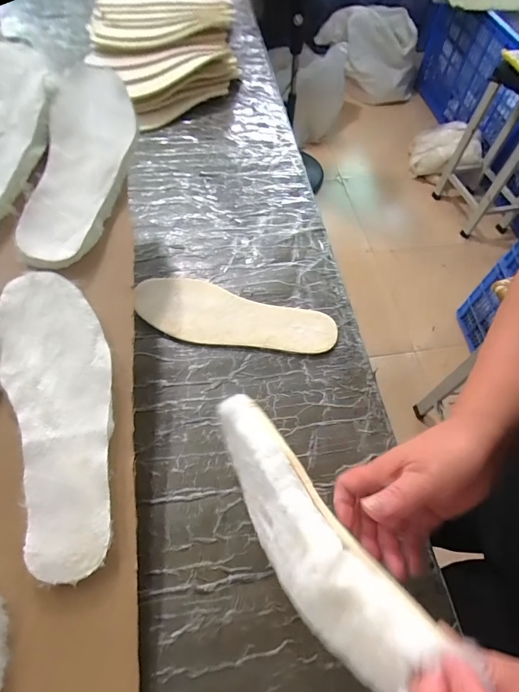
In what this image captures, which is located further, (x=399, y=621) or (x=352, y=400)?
(x=352, y=400)

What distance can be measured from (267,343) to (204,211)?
0.266 metres

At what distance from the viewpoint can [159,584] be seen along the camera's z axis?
1.142ft

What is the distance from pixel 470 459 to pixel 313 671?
230 millimetres

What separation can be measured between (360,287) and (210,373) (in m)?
1.354

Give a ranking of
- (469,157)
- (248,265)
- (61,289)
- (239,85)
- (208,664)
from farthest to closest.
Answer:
1. (469,157)
2. (239,85)
3. (248,265)
4. (61,289)
5. (208,664)

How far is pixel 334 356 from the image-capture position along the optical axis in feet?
1.551

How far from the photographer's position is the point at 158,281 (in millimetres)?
518

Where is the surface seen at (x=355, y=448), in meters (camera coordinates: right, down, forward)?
(0.106, 0.113, 0.412)

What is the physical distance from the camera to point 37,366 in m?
0.340

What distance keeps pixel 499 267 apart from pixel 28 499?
4.618 ft

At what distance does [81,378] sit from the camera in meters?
0.346

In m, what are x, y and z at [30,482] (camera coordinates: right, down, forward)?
(-0.190, 0.113, 0.310)

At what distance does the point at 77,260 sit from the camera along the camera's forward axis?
0.394 m

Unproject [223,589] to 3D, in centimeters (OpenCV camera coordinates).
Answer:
(-3.3, 22.6, 34.7)

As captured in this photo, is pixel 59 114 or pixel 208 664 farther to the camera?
pixel 59 114

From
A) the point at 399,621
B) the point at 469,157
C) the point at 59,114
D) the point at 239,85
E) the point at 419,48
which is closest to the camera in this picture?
the point at 399,621

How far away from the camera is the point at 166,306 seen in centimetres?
49.6

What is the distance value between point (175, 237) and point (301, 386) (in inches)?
11.82

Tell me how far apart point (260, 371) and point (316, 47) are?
7.886 ft

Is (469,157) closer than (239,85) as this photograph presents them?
No

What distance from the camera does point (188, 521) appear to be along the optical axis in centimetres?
37.6

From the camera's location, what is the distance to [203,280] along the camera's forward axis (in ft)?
1.724
